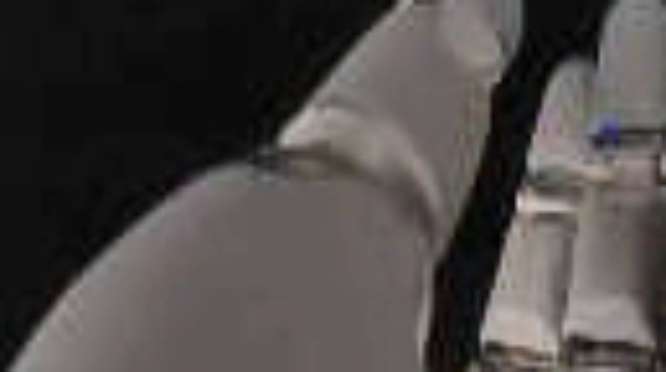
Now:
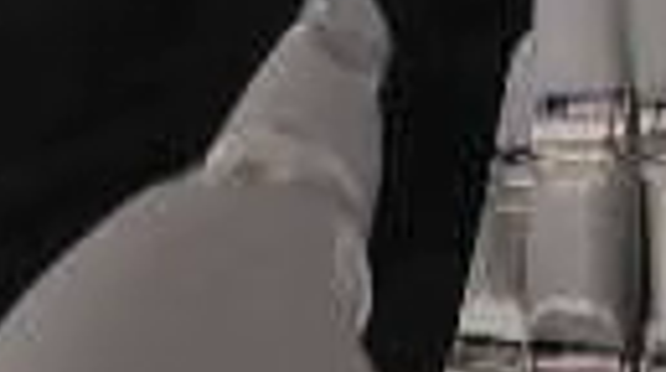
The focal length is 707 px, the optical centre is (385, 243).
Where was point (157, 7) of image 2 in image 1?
out of view
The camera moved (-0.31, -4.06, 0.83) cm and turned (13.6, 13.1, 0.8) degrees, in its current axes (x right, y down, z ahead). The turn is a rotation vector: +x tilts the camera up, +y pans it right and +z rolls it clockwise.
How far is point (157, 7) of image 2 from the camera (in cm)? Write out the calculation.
Same point in image 1: out of view, so can't triangulate
Depth ~ 98.4 cm
